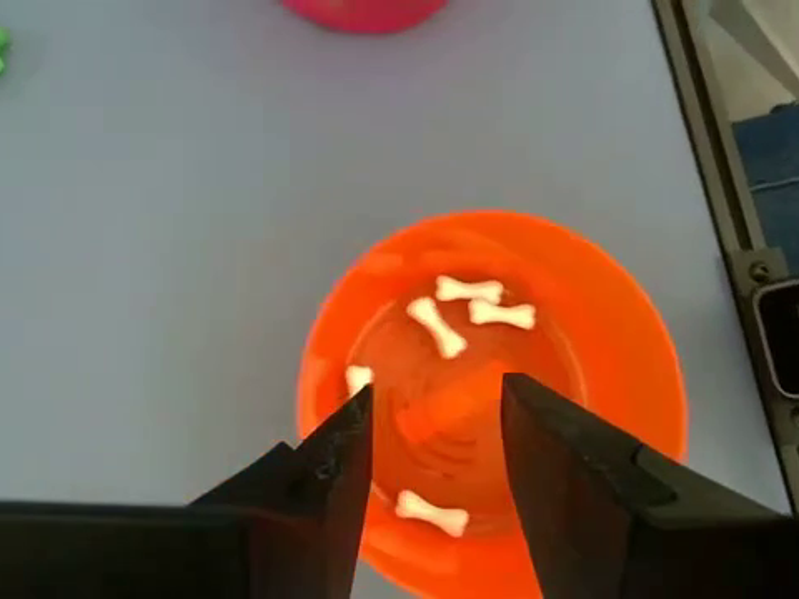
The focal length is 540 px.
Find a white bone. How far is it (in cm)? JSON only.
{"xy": [423, 310], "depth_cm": 19.9}
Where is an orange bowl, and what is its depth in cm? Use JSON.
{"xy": [596, 351], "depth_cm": 19.3}
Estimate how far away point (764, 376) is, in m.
0.21
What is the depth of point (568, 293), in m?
0.19
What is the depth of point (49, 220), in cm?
20.0
